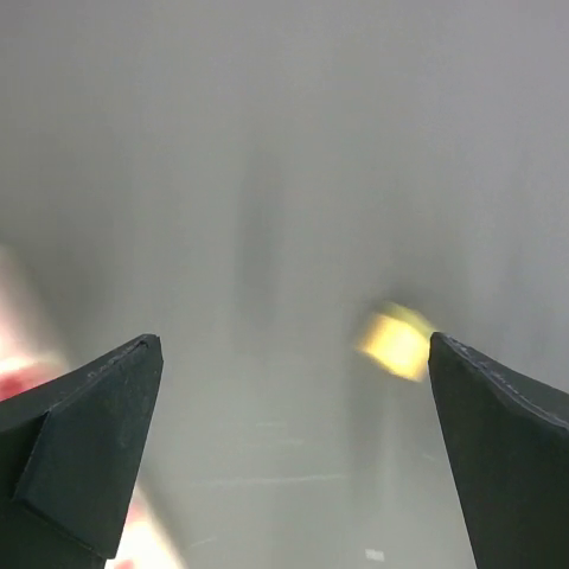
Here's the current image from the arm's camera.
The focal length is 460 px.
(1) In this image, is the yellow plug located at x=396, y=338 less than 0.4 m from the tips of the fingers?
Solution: Yes.
